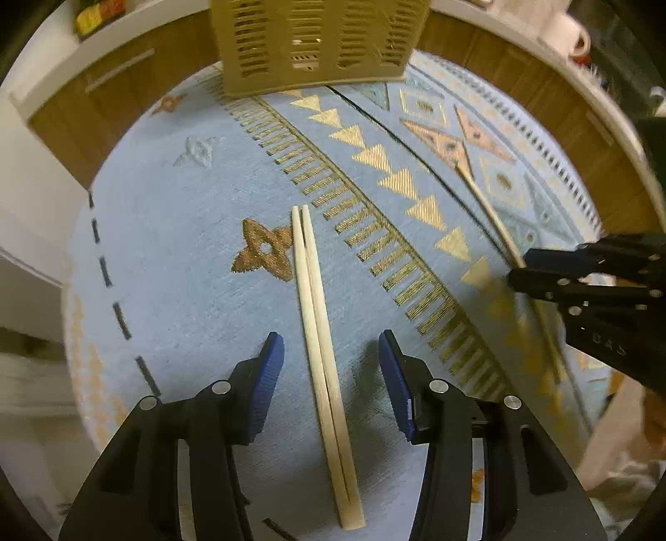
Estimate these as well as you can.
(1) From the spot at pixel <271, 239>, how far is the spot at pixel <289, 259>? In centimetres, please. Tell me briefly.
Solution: From the spot at pixel <271, 239> to the spot at pixel <289, 259> it is 1.7 centimetres.
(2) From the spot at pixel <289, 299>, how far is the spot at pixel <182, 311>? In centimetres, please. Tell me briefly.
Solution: From the spot at pixel <289, 299> to the spot at pixel <182, 311> it is 6.3 centimetres.
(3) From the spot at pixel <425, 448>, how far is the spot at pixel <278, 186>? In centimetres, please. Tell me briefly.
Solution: From the spot at pixel <425, 448> to the spot at pixel <278, 186> it is 18.2 centimetres.
